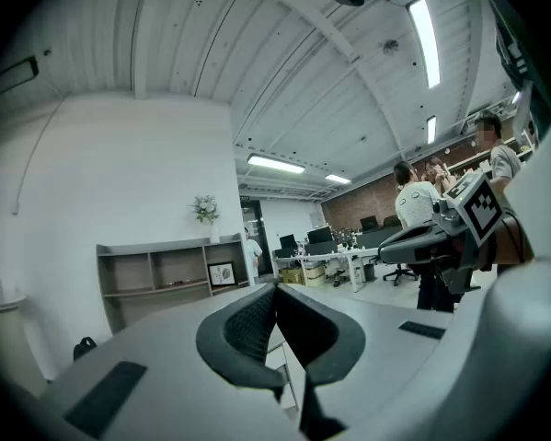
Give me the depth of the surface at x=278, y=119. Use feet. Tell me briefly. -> About 6.4 feet from the camera.
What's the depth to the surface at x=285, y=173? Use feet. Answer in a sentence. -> That's 12.5 feet.
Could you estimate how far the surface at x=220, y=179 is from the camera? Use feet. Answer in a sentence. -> I'd estimate 3.7 feet.
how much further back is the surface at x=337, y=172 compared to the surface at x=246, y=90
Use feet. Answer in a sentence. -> It's 10.0 feet farther away.
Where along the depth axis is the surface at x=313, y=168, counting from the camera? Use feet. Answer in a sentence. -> Its depth is about 12.3 feet.
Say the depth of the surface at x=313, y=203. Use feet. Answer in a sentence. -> The depth is 19.2 feet.
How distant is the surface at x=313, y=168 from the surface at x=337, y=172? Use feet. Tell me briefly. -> Straight line: 4.1 feet.
